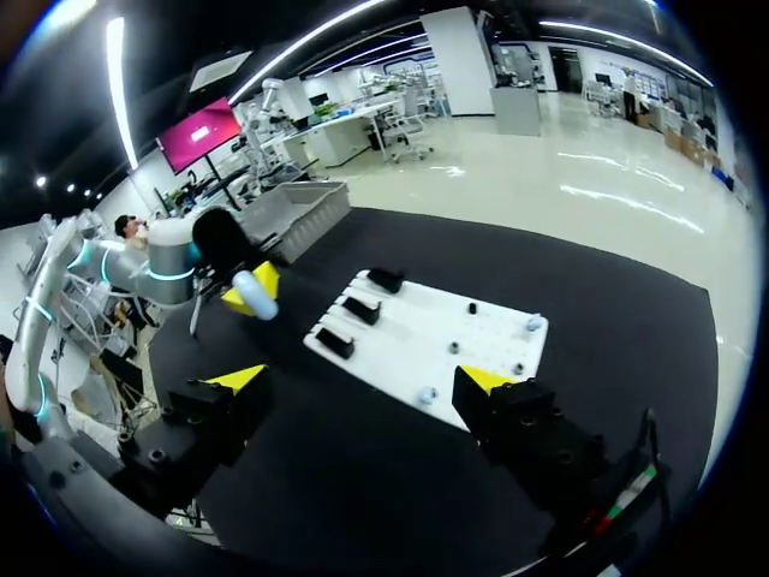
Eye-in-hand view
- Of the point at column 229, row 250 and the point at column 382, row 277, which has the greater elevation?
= point at column 229, row 250
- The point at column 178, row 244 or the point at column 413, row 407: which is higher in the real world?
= point at column 178, row 244
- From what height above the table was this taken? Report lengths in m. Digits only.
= 0.275
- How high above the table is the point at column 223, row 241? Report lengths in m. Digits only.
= 0.175
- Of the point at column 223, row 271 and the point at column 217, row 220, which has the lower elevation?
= point at column 223, row 271
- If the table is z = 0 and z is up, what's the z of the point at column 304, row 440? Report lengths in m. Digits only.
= 0.000
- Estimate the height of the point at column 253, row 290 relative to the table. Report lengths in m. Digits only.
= 0.158
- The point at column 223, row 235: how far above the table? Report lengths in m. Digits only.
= 0.182
